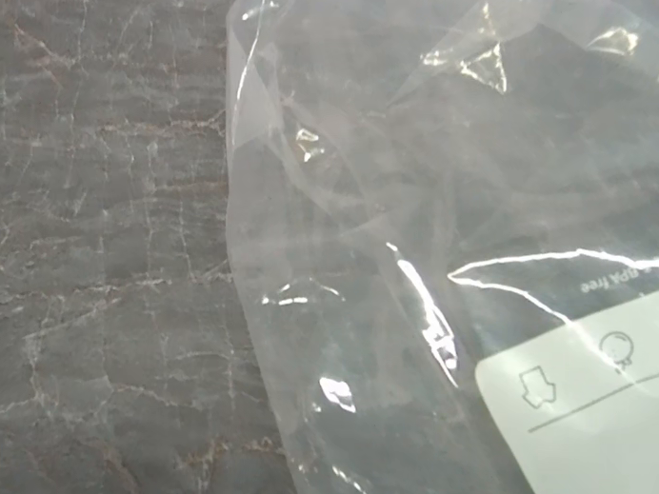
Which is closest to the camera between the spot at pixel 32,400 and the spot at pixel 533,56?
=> The spot at pixel 32,400.
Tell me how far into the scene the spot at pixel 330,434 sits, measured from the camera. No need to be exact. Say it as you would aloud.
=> Twenty-one centimetres.
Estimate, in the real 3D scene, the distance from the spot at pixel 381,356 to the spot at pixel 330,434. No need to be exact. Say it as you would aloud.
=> Three centimetres.
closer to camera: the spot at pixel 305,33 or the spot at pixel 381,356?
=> The spot at pixel 381,356.
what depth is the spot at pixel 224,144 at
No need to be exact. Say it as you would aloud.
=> Twenty-nine centimetres.
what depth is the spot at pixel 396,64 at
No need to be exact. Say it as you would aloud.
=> Thirty-four centimetres.
